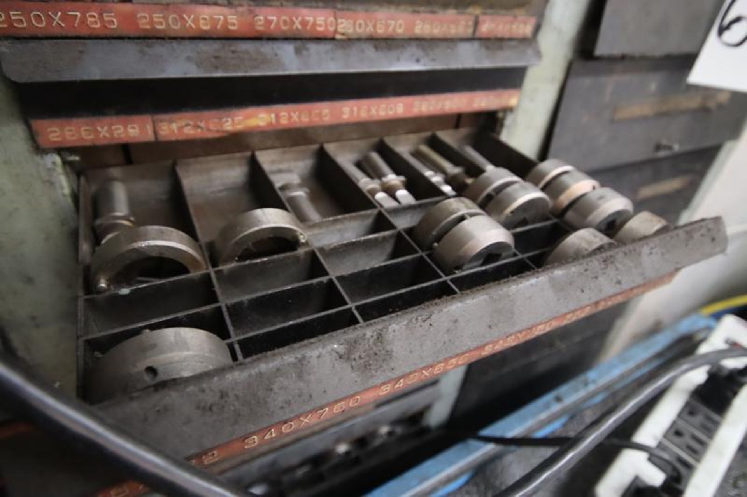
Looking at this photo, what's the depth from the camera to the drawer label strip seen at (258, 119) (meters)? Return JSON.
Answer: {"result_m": 0.601}
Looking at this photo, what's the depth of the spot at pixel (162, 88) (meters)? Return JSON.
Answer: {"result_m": 0.539}
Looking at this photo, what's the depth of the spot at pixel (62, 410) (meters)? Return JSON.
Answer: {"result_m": 0.310}
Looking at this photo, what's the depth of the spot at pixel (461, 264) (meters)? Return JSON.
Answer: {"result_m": 0.538}
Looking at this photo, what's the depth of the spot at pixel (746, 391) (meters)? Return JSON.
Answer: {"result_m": 0.820}
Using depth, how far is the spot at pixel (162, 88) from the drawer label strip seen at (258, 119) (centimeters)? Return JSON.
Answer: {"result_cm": 10.7}
